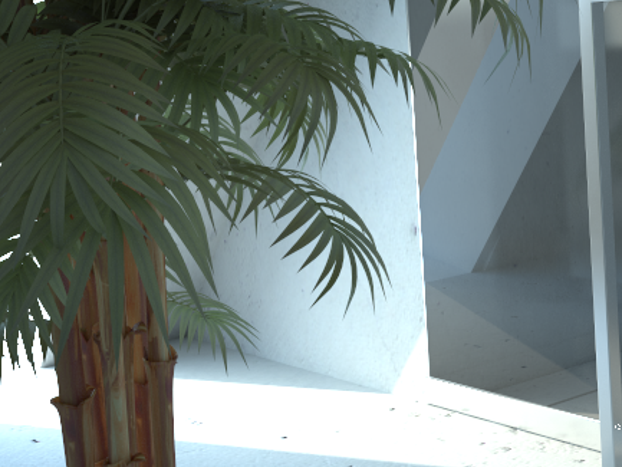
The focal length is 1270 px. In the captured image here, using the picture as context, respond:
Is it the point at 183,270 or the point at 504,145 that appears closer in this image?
the point at 183,270

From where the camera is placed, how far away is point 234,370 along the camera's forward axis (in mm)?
3192

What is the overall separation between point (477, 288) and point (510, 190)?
235mm

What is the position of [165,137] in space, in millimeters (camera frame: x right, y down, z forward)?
(-110, -73, 969)

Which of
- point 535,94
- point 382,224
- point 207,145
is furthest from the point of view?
point 382,224

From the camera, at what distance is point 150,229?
0.87 m

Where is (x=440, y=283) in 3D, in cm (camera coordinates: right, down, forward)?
(27, 11, 271)

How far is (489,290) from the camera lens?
8.49ft

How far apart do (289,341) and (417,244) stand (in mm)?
578

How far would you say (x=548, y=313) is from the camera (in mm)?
2465

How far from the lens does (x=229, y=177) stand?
50.5 inches

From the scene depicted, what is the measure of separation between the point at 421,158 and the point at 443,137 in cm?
9

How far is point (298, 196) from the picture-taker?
1.48m

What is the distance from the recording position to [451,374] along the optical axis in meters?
2.72

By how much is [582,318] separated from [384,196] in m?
0.59

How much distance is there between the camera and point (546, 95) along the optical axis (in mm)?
2383

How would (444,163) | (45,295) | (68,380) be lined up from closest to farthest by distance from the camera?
1. (45,295)
2. (68,380)
3. (444,163)

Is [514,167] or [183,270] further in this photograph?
[514,167]

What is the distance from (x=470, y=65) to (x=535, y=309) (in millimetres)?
500

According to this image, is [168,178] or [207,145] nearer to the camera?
[168,178]

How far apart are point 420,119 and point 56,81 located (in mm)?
1561

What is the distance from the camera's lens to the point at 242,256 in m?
3.31

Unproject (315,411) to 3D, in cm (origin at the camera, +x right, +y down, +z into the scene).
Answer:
(1, 38, 279)
